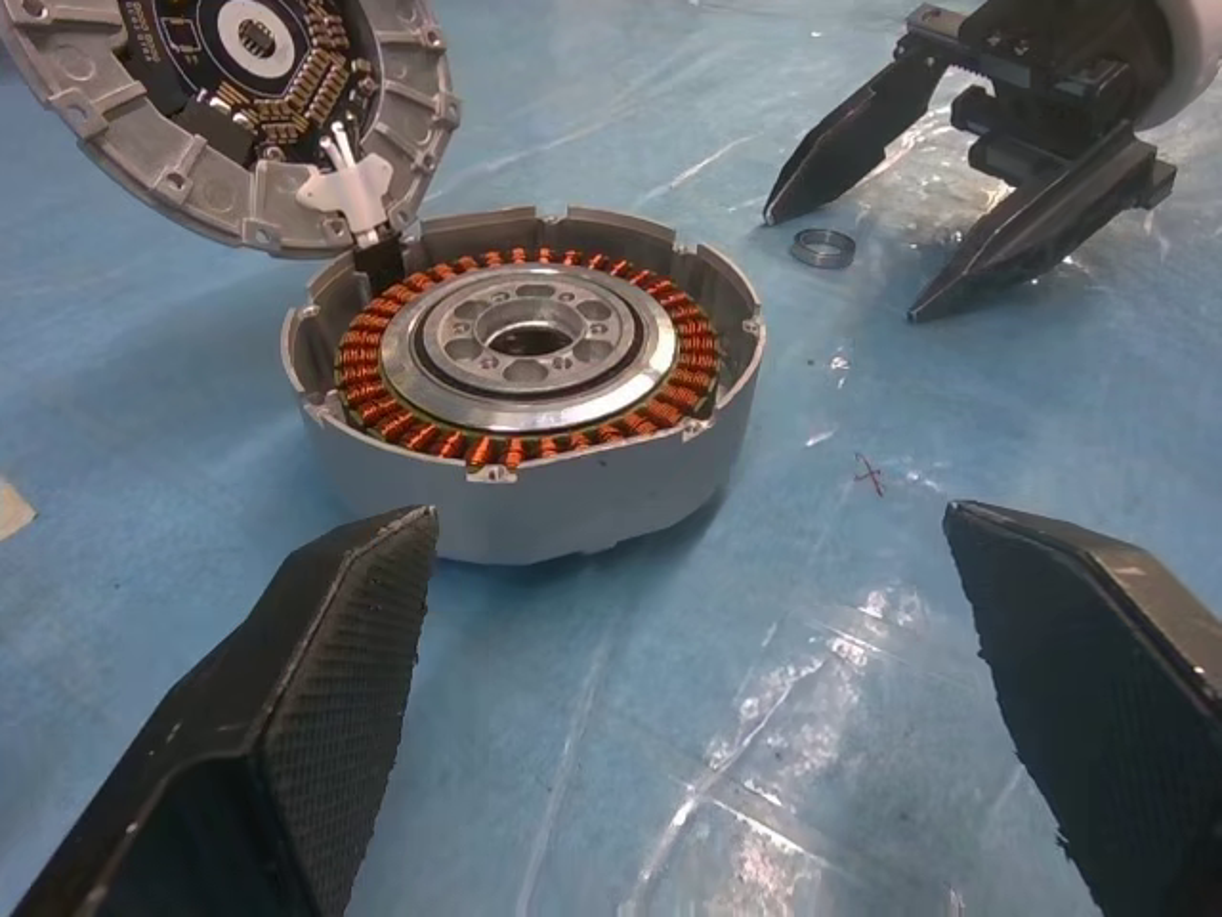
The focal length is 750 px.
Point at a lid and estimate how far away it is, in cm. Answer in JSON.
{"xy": [281, 125], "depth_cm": 15.6}
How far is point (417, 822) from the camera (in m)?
0.112
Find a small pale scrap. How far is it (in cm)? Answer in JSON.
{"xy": [14, 511], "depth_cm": 15.5}
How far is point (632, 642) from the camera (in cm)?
13.7
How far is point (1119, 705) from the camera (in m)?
0.068
